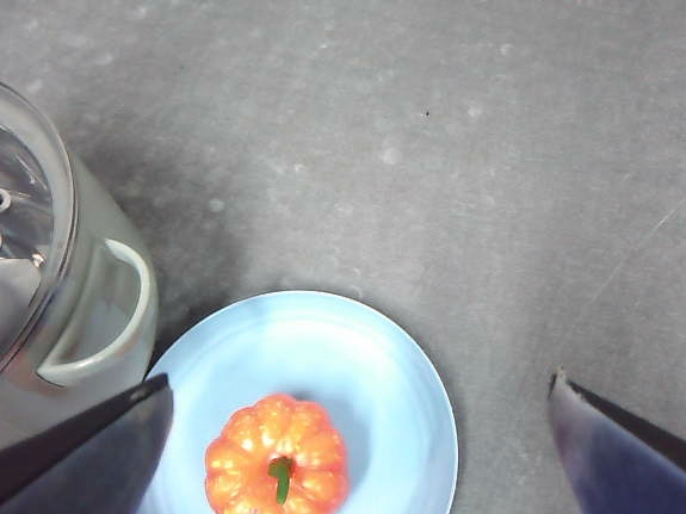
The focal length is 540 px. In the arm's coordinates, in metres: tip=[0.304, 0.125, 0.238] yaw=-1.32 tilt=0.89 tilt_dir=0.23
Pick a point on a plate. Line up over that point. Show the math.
Plate: pixel (377, 371)
Going straight down, the gripper lands at: (348, 508)
Offset right in the image ≈ 0.016 m
Offset up in the image ≈ 0.085 m
Image right, in the arm's axes = (cos(yaw), sin(yaw)) = (cos(-1.32), sin(-1.32)) = (0.248, -0.969)
Image up, in the arm's axes = (-sin(yaw), cos(yaw)) = (0.969, 0.248)
Move = offset right × image right + offset up × image up = 0.016 × (0.248, -0.969) + 0.085 × (0.969, 0.248) = (0.086, 0.006) m
Target = tip + move = (0.304, 0.125) + (0.086, 0.006) = (0.390, 0.131) m
Distance to move = √(0.086² + 0.006²) = 0.086 m
Lined up before the move (within 0.02 m)? 0.086 ≥ 0.02, so no
